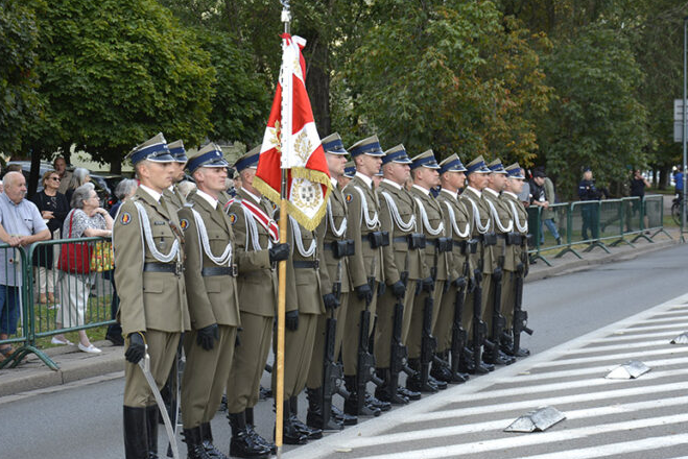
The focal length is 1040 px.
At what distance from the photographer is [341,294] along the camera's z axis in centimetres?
833

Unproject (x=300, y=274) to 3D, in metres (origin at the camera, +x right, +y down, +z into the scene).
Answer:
(-0.33, 0.34, 7.74)

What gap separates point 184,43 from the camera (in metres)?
24.4

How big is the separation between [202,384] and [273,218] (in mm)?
1431

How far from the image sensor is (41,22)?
2126 centimetres

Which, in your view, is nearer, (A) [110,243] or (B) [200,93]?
(A) [110,243]

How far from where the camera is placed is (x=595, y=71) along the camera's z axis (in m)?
28.4

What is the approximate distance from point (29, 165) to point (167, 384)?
21371mm

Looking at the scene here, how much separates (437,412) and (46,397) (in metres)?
3.67

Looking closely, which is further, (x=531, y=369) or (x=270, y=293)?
(x=531, y=369)

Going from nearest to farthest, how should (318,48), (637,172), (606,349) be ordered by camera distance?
(606,349)
(318,48)
(637,172)

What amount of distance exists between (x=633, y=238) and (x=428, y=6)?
9.81 metres

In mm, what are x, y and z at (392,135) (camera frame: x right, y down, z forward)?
(980, -1928, 21239)

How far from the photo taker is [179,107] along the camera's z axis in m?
24.1

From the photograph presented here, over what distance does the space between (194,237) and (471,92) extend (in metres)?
14.3

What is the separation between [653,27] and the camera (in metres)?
36.4

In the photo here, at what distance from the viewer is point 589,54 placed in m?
29.2

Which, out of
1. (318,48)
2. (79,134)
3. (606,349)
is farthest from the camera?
(318,48)

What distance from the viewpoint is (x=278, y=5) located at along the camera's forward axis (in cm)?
2682

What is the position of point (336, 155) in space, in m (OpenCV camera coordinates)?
(-0.06, -0.59, 8.36)

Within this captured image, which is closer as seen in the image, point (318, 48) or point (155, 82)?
point (155, 82)

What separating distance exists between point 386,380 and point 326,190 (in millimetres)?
2172

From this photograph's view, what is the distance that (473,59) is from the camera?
20.0 m
